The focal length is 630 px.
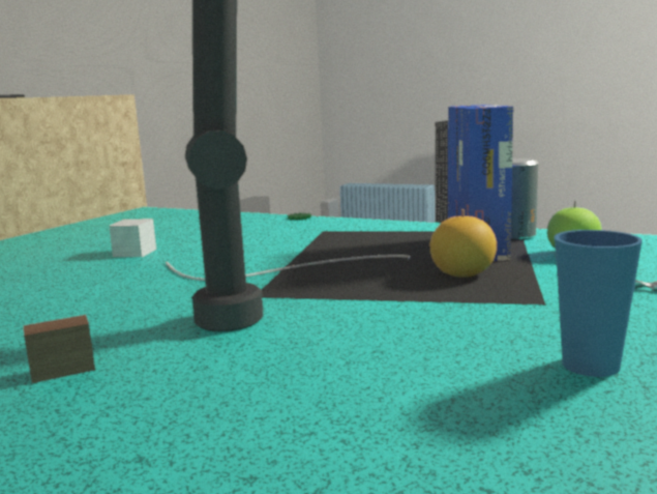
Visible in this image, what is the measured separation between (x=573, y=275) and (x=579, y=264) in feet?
0.039

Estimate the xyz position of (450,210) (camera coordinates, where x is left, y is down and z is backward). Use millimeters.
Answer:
(-193, -57, -1006)

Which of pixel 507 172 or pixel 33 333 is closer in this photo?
pixel 33 333

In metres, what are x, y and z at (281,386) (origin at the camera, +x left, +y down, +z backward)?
(0.039, 0.117, -0.530)

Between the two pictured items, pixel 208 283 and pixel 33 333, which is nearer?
pixel 33 333

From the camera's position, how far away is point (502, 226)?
2.863 ft

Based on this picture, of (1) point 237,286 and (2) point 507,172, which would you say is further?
(2) point 507,172

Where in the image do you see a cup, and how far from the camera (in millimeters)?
(595, 297), 502 millimeters

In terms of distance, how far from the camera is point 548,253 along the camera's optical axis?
0.915 meters

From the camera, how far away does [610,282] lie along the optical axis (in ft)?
1.628

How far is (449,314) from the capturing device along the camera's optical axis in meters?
0.685

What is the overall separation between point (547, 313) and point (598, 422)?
0.758 ft

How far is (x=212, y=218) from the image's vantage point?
64.8 centimetres

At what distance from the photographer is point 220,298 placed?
66.0cm

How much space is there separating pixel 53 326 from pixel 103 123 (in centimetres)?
93.2

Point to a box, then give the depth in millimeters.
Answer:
(482, 168), 854 millimeters

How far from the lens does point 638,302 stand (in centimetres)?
69.3

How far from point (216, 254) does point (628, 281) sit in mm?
385

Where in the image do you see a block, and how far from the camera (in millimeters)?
(59,348), 563 millimeters

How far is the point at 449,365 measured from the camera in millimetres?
558
